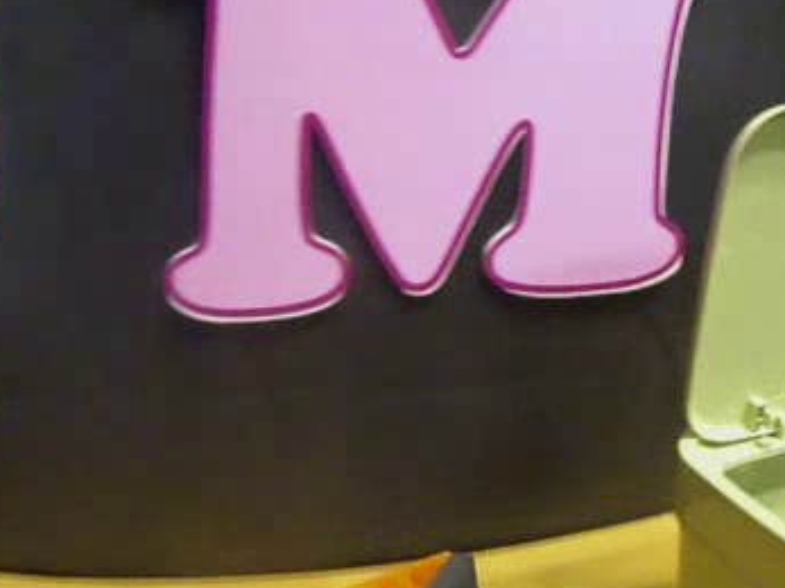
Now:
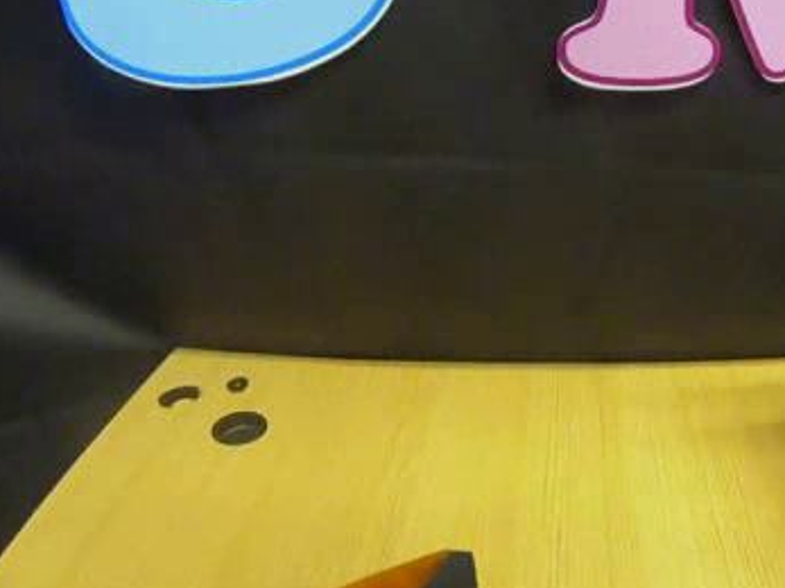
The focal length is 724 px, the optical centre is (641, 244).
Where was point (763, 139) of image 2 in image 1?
[415, 353]
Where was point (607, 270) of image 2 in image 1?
[276, 495]
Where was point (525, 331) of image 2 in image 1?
[212, 558]
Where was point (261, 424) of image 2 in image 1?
out of view
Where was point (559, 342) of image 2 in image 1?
[250, 567]
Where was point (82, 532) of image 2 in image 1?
out of view
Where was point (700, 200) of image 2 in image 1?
[357, 418]
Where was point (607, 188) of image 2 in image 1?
[253, 415]
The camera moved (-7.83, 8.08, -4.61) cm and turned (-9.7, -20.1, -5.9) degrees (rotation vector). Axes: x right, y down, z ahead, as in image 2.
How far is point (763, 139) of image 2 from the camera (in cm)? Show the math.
Same point in image 1: (415, 353)
Lens distortion: too large to triangulate
Estimated depth ≈ 54.4 cm
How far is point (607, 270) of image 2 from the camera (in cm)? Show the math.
Same point in image 1: (276, 495)
Lens distortion: too large to triangulate
Estimated depth ≈ 60.4 cm
